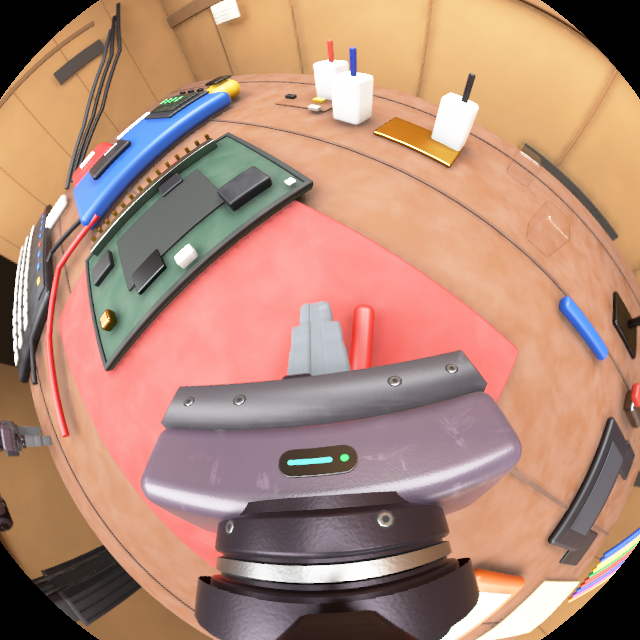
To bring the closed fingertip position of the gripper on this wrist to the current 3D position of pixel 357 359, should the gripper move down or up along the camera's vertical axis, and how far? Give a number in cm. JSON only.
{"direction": "down", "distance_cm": 3.4}

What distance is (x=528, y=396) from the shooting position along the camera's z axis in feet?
0.590

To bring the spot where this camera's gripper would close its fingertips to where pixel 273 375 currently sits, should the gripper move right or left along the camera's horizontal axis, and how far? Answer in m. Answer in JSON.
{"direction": "left", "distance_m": 0.039}

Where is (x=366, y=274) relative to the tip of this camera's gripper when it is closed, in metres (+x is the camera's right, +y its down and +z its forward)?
(0.046, -0.040, 0.053)

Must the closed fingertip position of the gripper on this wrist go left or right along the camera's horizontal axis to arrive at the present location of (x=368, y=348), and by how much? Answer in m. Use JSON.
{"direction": "right", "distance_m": 0.041}

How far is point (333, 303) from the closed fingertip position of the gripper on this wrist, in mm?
52

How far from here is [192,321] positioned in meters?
0.221

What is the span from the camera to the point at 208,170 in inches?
10.77

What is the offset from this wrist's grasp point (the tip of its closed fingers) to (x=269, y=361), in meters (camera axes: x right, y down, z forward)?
(-0.043, 0.041, 0.040)

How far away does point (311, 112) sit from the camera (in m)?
0.334

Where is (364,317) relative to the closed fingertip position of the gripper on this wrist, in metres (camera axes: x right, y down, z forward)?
(0.038, 0.001, 0.024)

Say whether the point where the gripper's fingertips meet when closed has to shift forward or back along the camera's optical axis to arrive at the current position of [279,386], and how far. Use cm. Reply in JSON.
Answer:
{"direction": "back", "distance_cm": 8.9}

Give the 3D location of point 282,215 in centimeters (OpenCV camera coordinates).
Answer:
(-4.2, -11.8, 24.5)

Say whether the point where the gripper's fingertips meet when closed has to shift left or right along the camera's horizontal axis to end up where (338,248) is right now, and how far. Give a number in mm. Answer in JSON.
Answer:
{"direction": "right", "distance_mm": 21}

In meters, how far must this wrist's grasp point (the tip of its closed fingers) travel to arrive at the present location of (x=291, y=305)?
0.058

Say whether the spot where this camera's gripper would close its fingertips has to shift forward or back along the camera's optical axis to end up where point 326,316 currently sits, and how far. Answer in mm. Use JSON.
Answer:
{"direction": "back", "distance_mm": 25}

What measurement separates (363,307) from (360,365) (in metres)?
0.048

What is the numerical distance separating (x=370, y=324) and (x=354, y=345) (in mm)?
22

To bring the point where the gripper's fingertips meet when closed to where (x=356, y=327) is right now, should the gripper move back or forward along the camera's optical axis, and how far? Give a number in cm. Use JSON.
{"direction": "forward", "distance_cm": 2.4}
